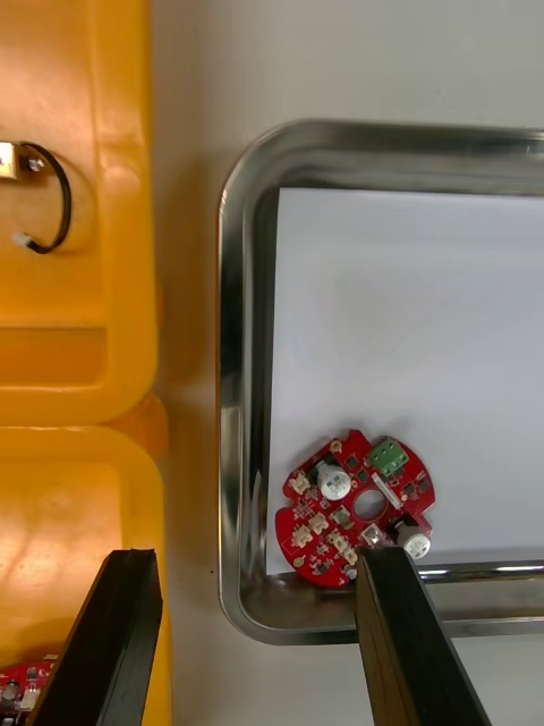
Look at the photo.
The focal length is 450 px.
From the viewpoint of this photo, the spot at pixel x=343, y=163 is 184 millimetres away.
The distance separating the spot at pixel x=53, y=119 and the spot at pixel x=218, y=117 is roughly 70 millimetres.
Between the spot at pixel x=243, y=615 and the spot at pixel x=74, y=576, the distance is 100 millimetres.
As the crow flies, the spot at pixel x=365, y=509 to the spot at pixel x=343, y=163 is 180 millimetres.
